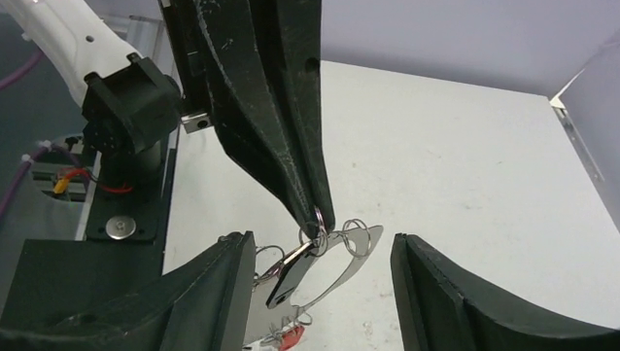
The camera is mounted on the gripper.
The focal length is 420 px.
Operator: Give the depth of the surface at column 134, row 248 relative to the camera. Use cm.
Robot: About 45.9 centimeters
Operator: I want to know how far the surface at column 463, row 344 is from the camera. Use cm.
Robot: About 7.3 centimeters
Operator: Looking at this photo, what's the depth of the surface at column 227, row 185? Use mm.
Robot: About 540 millimeters
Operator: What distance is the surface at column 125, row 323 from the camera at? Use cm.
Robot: About 7.2 centimeters
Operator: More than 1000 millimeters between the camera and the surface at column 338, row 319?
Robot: No
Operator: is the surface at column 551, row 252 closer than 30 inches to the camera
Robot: Yes
